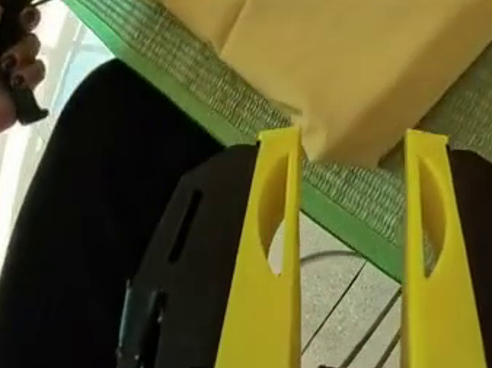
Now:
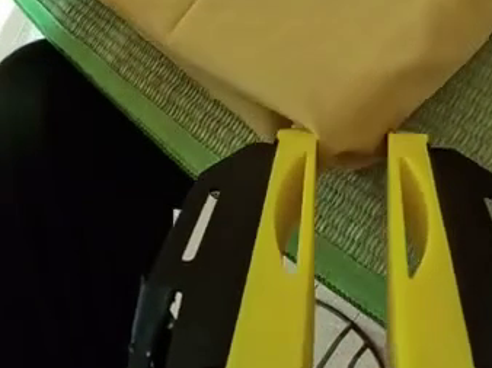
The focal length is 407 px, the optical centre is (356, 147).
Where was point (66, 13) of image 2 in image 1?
[135, 37]
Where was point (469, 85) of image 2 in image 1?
[484, 96]
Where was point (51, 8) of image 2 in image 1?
[120, 31]
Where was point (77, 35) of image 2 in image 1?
[148, 57]
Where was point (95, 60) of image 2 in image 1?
[167, 79]
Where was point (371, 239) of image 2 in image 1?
[404, 225]
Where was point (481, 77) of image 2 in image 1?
out of view
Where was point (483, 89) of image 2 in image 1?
out of view
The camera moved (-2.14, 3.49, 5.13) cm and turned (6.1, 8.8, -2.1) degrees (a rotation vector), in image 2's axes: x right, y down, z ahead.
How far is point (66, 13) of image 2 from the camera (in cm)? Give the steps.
Match in image 1: (135, 37)
Lens distortion: too large to triangulate
Depth by eye ≈ 30.7 cm
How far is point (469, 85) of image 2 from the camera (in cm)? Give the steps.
Match in image 1: (484, 96)
Lens distortion: small
Without the rotation = (484, 96) rotated by (-6.1, -8.8, 2.1) degrees = (418, 144)
Shift in y = 144 - 85 = 59 px
Pixels from centre = 144 - 147 = -3 px
Depth = (focal length · move down - pixels from centre · move ahead) / shift = (407 · 3.49 - (-3) · 5.13) / 59 = (1420.43 - (-15.39)) / 59 = 1435.82 / 59 = 24.3 cm
